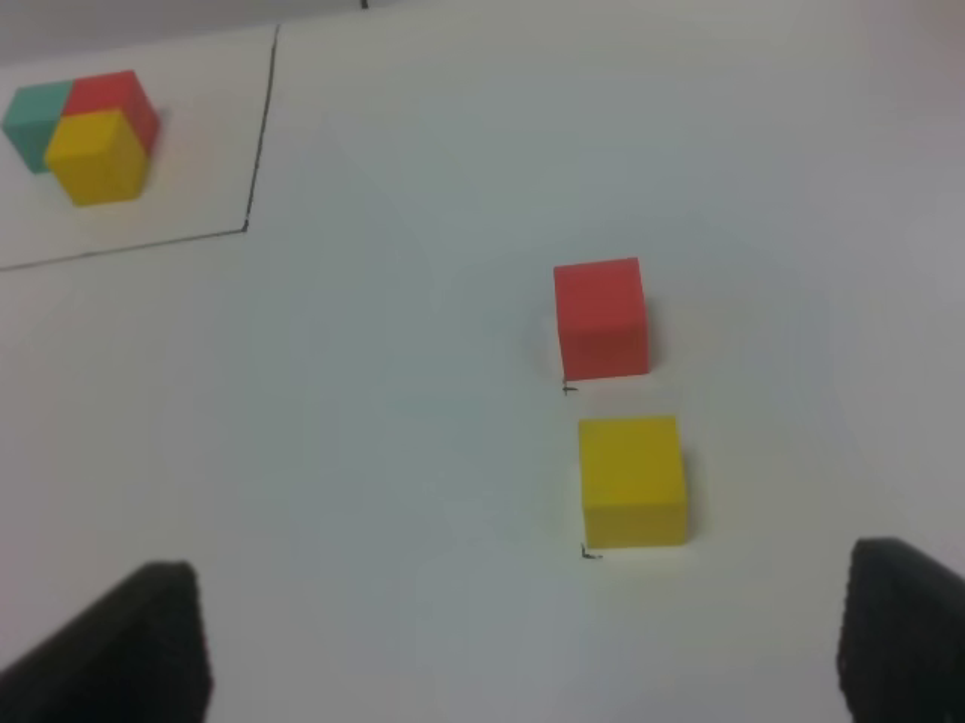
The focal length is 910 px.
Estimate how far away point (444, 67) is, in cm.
62.2
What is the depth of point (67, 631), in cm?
9.7
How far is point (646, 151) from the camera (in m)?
0.529
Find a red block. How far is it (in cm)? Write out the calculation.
Pixel: (600, 309)
Opposite edges: (596, 262), (607, 377)
Apparent span = sqrt((607 - 596)^2 + (377 - 262)^2) = 116 px
True span: about 5.5 cm
Depth = focal length * true span / apparent span = 910 * 5.5 / 116 = 43.1 cm
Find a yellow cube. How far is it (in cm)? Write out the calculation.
Pixel: (631, 460)
Opposite edges: (631, 419), (636, 545)
Apparent span = sqrt((636 - 631)^2 + (545 - 419)^2) = 126 px
True span: about 5.1 cm
Depth = focal length * true span / apparent span = 910 * 5.1 / 126 = 36.8 cm
